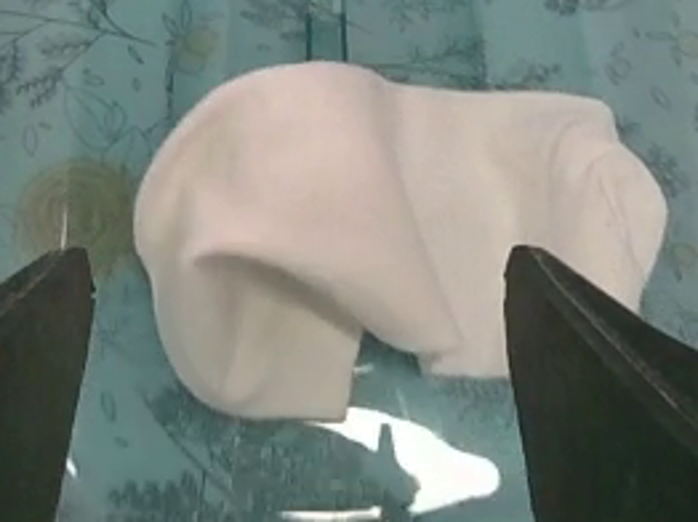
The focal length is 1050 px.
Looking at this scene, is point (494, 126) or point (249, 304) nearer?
point (249, 304)

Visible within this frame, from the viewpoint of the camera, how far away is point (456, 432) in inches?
12.56

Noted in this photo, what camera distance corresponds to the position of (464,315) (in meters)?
0.310

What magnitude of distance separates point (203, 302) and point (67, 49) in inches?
4.41

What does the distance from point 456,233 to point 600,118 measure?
0.194ft

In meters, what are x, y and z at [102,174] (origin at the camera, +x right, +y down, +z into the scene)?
(-0.079, -0.028, 0.333)

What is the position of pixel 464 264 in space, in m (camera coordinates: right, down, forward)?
(0.034, 0.001, 0.312)

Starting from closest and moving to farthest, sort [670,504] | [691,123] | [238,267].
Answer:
[670,504], [238,267], [691,123]

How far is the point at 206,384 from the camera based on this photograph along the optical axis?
1.000 ft

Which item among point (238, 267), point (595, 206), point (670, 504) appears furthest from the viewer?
point (595, 206)

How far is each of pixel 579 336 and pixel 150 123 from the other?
0.815ft

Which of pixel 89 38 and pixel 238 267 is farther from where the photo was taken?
pixel 89 38

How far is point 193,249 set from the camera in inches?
11.07

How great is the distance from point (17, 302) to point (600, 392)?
0.063 m

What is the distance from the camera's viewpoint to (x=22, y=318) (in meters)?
0.114

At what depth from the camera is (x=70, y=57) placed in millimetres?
341

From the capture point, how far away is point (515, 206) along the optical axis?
0.317m

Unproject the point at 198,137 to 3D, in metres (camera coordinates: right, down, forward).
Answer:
(-0.042, -0.035, 0.287)

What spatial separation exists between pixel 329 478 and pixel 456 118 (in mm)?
114

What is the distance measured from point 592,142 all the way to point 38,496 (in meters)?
0.230

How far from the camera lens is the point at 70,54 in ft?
1.121

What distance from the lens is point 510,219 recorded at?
316mm

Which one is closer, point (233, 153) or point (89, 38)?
point (233, 153)
